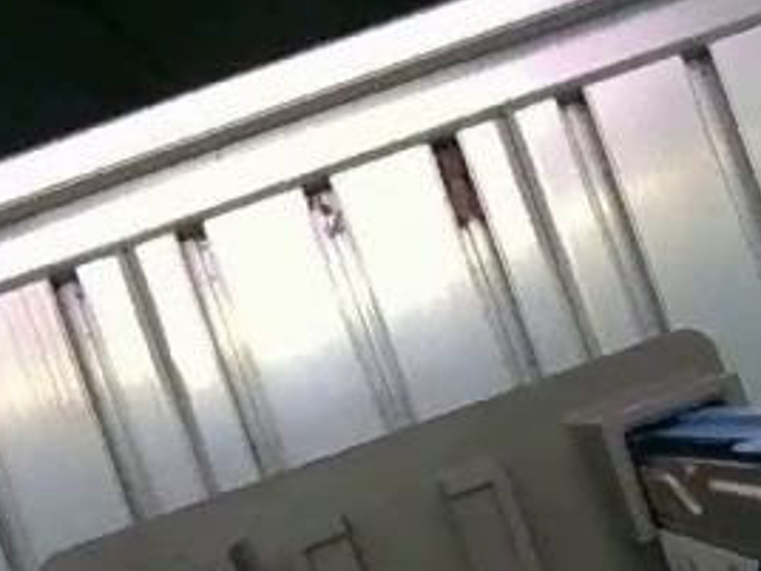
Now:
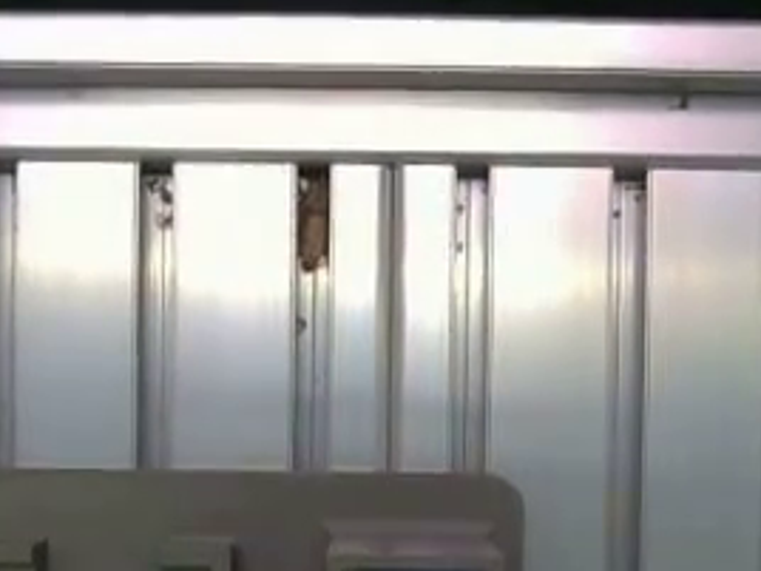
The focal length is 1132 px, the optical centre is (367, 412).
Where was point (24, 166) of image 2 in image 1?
[209, 224]
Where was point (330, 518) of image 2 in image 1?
[566, 411]
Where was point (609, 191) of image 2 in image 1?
[684, 73]
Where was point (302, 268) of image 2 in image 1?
[461, 225]
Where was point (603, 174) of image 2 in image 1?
[674, 61]
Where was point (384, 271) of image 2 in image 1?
[529, 202]
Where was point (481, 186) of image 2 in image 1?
[578, 107]
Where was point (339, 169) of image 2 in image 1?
[463, 133]
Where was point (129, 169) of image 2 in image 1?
[295, 194]
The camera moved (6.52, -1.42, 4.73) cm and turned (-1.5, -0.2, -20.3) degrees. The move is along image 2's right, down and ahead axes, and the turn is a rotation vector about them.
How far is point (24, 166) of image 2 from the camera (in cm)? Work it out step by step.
Same point in image 1: (209, 224)
Lens distortion: small
With the camera's turn undone = (209, 224) rotated by (1.5, 0.2, 20.3) degrees = (293, 151)
Parallax in x = 293 − 24 = 269 px
Pixels from centre = 293 − 367 = -74 px
Depth = (focal length × move right − pixels from centre × move ahead) ÷ parallax = (1132 × 6.52 − (-74) × 4.73) ÷ 269 = (7380.64 − (-350.02)) ÷ 269 = 7730.66 ÷ 269 = 28.7 cm
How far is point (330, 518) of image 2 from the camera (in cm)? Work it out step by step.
Same point in image 1: (566, 411)
Lens distortion: small
With the camera's turn undone = (566, 411) rotated by (1.5, 0.2, 20.3) degrees = (563, 452)
Parallax in x = 563 − 330 = 233 px
Pixels from centre = 563 − 367 = 196 px
Depth = (focal length × move right − pixels from centre × move ahead) ÷ parallax = (1132 × 6.52 − 196 × 4.73) ÷ 233 = (7380.64 − 927.08) ÷ 233 = 6453.56 ÷ 233 = 27.7 cm
